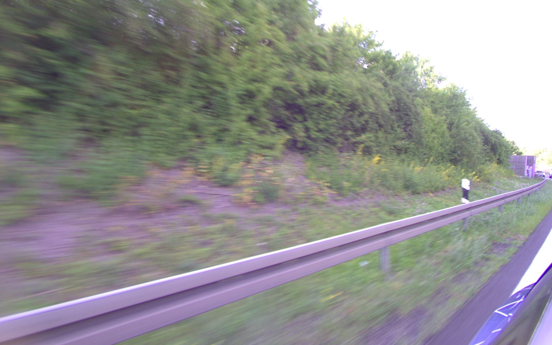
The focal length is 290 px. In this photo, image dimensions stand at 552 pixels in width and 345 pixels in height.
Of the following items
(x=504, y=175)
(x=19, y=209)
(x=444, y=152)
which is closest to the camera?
(x=19, y=209)

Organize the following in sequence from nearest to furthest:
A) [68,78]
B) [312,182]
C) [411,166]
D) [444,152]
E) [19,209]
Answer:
[19,209] < [68,78] < [312,182] < [411,166] < [444,152]

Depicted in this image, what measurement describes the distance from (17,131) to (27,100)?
4.22 ft

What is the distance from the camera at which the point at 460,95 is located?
2389cm

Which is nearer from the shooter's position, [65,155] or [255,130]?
[65,155]

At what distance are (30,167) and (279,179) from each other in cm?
503

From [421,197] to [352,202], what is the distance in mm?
3945

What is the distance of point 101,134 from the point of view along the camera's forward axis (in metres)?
6.09

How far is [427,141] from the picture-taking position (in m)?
16.4

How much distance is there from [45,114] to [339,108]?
864 cm

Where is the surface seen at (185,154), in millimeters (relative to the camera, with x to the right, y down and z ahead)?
(-2058, -388, 6522)

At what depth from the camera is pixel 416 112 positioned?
46.2 feet

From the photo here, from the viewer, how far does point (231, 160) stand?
662 cm

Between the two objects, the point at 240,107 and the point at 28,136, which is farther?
the point at 240,107

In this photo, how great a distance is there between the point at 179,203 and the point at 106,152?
1.81 m

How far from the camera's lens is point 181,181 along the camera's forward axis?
5.67m

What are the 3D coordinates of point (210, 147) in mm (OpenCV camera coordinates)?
(-1483, -535, 6537)

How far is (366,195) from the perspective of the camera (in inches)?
358

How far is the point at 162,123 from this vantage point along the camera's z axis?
6295 millimetres

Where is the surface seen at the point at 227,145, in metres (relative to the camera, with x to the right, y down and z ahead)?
(-1.25, -0.67, 7.37)

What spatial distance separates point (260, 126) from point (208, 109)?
201cm

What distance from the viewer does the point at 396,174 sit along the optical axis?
1158 centimetres

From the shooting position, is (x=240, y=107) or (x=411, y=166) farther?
(x=411, y=166)
